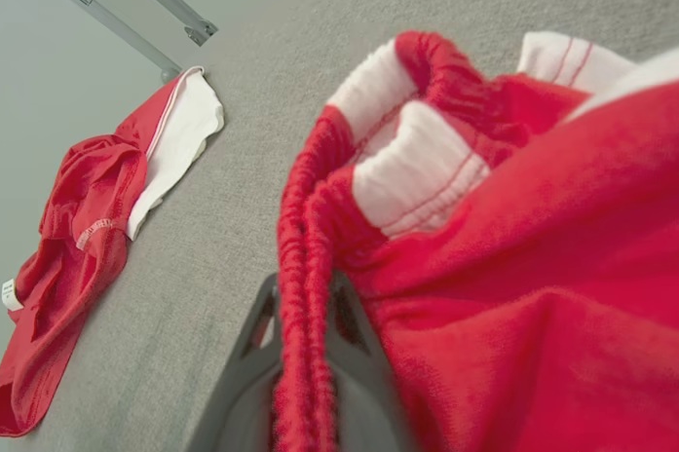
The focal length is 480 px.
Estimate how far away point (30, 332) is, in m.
0.391
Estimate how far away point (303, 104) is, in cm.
27.4
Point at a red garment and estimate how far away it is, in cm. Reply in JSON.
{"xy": [90, 232], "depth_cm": 36.3}
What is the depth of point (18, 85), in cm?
84.5
